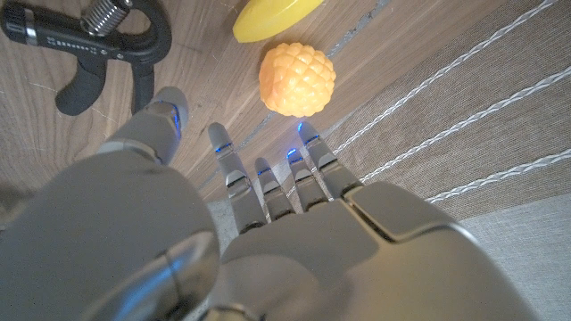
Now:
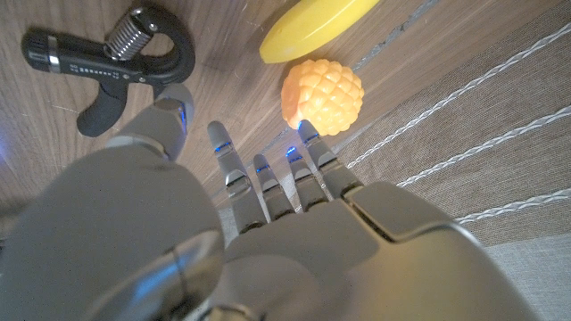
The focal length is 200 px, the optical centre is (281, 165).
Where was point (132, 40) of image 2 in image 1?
[108, 15]
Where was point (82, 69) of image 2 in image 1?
[59, 43]
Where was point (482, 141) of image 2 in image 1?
[449, 125]
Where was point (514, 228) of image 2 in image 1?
[476, 204]
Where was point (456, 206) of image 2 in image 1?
[428, 187]
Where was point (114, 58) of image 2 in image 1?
[91, 33]
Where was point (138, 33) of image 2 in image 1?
[114, 8]
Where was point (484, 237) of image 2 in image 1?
[453, 214]
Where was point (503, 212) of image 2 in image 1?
[467, 190]
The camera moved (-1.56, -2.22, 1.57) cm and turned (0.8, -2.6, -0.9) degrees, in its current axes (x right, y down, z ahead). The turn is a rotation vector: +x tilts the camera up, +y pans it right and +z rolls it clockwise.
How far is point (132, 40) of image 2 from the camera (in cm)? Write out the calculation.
Match in image 1: (108, 15)
Lens distortion: small, but non-square pixels can throw off triangulation
Depth ≈ 14.0 cm
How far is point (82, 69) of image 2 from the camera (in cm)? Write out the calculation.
Match in image 1: (59, 43)
Lens distortion: small, but non-square pixels can throw off triangulation
Depth ≈ 14.4 cm
